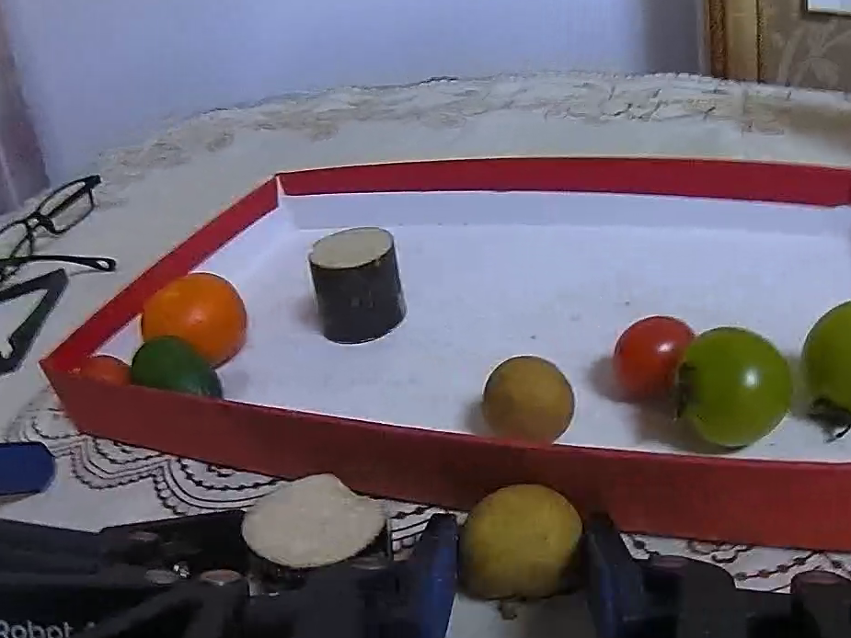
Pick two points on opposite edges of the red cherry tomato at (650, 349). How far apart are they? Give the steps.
Actual size ≈ 2.8 cm
Edge pixels: (629, 399), (665, 316)
Size in the image = sqrt((665 - 629)^2 + (399 - 316)^2) = 90 px
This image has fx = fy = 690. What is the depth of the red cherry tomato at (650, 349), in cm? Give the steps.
Depth = focal length * actual size / size in the image = 690 * 2.8 / 90 = 21.5 cm
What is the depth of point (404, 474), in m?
0.176
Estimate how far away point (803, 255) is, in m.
0.276
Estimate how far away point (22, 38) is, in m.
0.928
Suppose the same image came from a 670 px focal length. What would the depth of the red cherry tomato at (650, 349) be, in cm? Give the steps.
Depth = focal length * actual size / size in the image = 670 * 2.8 / 90 = 20.8 cm
